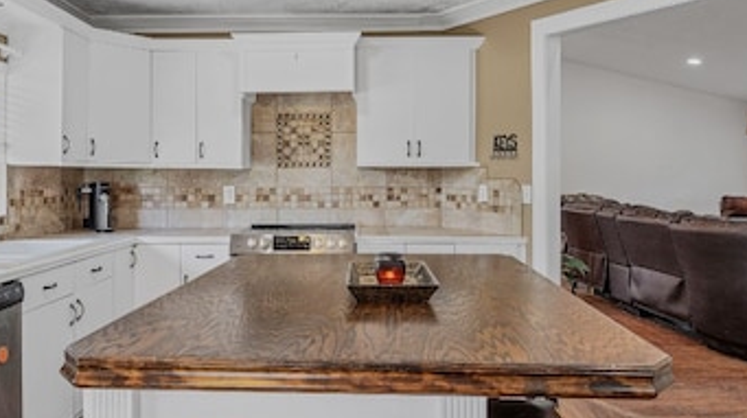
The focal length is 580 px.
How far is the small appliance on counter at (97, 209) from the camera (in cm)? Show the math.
Edges: (95, 180), (97, 232)
Actual span ≈ 34.5 cm
Apparent span = √((97 - 95)² + (232 - 180)²) = 52 px
Depth = focal length × actual span / apparent span = 580 × 34.5 / 52 = 384.8 cm
